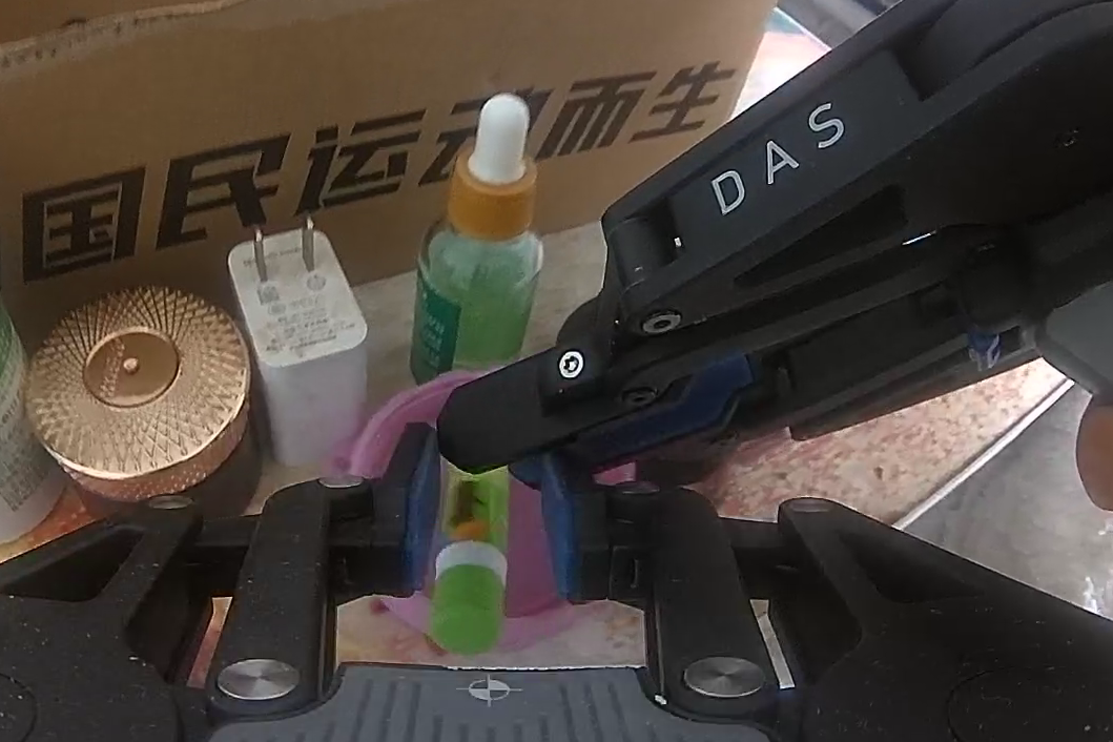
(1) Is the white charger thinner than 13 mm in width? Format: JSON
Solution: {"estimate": false}
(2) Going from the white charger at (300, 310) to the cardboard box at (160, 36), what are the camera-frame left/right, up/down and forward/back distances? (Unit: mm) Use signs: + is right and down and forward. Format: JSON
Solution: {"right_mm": -26, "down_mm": -59, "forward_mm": -27}
